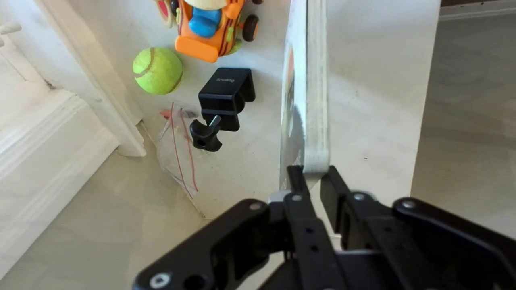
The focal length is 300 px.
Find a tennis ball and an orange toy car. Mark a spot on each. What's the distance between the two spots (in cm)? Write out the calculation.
Tennis ball: pixel (157, 70), depth ≈ 38.8 cm
Orange toy car: pixel (209, 30), depth ≈ 31.2 cm
Gap in the image plane ≈ 8.4 cm
Depth gap = 38.8 - 31.2 = 7.6 cm
Distance = √(gap in the image plane² + depth gap²) = √(8.4² + 7.6²) = 11.3 cm
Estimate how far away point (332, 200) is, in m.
0.145
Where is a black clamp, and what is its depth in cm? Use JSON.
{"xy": [226, 95], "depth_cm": 36.1}
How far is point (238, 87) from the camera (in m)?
0.371
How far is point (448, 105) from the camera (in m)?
0.859
